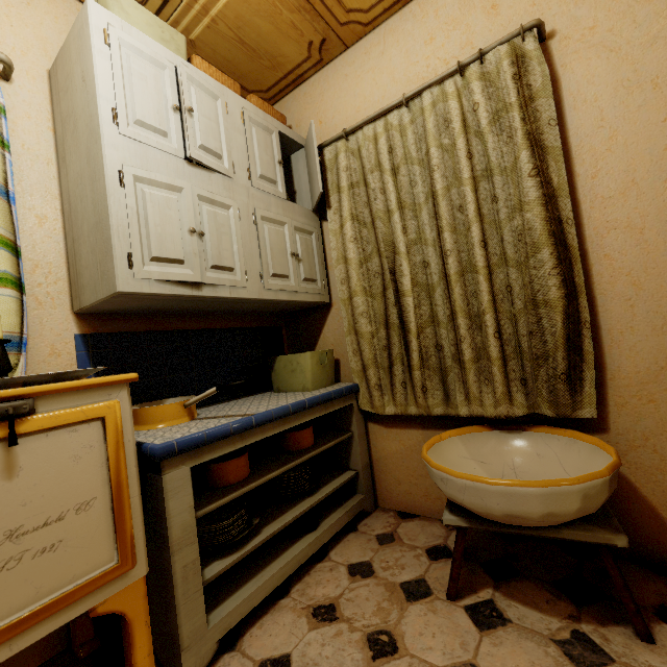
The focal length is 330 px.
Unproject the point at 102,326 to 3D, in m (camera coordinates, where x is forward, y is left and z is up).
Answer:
(1.57, 1.09, 0.03)

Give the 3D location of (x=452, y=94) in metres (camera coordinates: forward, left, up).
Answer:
(1.65, -0.59, 1.19)

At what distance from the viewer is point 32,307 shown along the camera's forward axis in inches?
54.3

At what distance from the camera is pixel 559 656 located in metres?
1.06

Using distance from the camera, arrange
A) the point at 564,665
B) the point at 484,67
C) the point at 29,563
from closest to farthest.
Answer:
1. the point at 29,563
2. the point at 564,665
3. the point at 484,67

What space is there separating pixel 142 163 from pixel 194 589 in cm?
160

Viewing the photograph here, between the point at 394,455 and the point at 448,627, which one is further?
the point at 394,455

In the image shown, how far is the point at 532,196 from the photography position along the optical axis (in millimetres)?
1440

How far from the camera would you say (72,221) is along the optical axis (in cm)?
144

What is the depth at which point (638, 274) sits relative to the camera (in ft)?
4.50

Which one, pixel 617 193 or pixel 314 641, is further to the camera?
pixel 617 193

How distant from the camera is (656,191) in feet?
4.37

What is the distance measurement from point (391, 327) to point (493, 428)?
748 mm

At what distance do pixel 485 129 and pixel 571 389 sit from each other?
1.26m

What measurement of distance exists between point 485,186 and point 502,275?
17.5 inches

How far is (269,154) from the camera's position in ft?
6.34

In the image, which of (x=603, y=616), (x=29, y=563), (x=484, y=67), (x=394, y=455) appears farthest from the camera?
(x=394, y=455)

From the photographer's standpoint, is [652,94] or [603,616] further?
[652,94]

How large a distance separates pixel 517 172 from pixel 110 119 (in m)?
1.67

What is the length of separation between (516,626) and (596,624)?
0.26 metres

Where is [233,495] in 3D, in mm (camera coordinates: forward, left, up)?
(1347, 402, -654)

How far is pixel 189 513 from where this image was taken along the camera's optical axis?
3.81ft

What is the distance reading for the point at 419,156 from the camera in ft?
6.01
